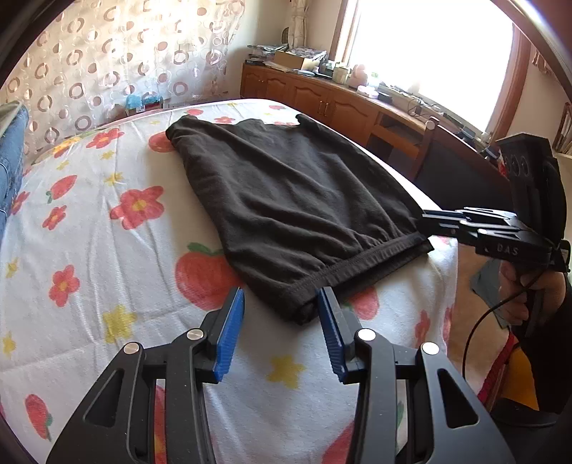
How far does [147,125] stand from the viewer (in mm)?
273

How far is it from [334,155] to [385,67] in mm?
1694

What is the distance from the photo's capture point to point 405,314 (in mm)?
141

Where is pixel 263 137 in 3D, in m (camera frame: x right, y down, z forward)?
(-0.021, -0.132, 0.261)

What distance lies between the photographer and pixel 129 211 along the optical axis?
0.16 m

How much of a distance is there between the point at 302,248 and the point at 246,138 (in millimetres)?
173

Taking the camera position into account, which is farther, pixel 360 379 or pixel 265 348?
pixel 265 348

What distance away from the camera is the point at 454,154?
18.98 inches

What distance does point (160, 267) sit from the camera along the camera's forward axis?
13.3cm

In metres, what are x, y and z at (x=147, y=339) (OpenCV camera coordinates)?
(-0.076, 0.057, 0.101)

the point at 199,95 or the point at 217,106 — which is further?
the point at 199,95

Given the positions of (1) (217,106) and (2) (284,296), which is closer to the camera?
(2) (284,296)

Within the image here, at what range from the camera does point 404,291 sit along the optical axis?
15.5 centimetres

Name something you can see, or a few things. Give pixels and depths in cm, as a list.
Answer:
- wooden cabinet [340,104]: 118.2 cm
- flowered bed sheet [107,250]: 13.1 cm

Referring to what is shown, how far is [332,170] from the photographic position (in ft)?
0.75

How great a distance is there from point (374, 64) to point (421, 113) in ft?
1.97

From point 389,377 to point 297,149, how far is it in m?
0.25

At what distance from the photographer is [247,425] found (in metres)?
0.08
